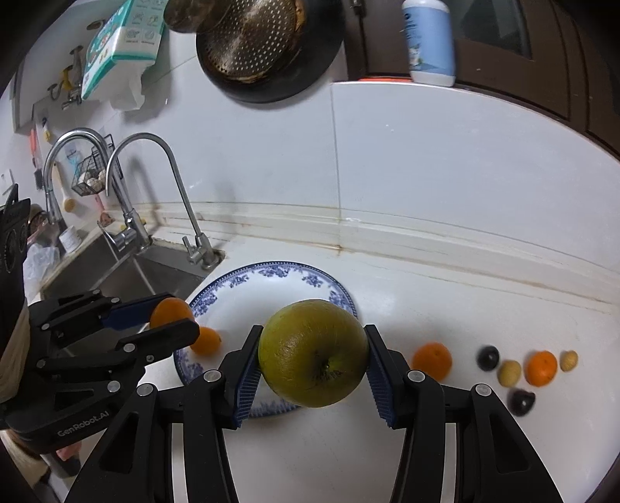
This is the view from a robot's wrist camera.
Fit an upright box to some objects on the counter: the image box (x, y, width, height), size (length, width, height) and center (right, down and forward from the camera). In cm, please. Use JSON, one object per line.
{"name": "black round fruit", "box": [477, 346, 23, 25], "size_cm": [2.4, 1.9, 2.4], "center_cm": [18.3, 11.1, 17.8]}

